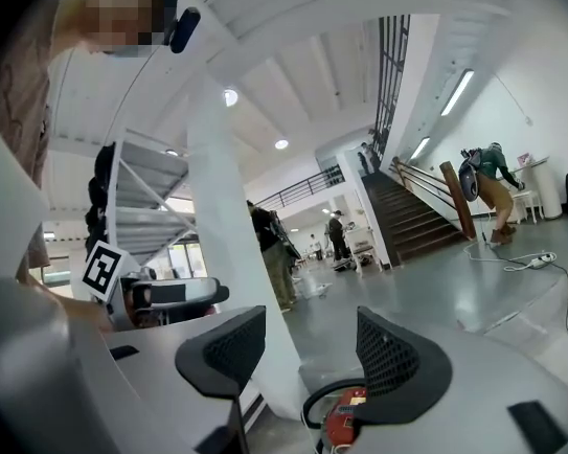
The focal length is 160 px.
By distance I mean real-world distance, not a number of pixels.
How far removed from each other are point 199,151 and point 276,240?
150.2 centimetres

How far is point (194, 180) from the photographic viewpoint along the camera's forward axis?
886 millimetres

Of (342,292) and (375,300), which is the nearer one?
(375,300)

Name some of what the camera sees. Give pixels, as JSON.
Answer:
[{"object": "red vacuum cleaner", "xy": [344, 414]}]

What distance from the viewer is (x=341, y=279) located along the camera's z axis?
243.8 cm

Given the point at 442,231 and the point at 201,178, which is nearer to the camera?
the point at 201,178

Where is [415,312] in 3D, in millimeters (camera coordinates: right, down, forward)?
(931, 621, 813)

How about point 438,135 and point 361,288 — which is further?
point 438,135

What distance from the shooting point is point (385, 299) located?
1.213 metres

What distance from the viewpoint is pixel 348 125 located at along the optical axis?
222.53 inches

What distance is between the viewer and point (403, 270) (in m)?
1.672

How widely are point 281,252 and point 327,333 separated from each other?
4.127ft

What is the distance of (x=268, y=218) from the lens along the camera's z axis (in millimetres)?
2185

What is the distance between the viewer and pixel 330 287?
229.5cm

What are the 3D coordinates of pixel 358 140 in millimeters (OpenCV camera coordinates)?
(3022, -3693, 5740)

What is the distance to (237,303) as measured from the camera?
727 millimetres

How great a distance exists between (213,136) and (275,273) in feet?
5.578

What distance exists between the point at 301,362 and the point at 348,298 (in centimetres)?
99.9
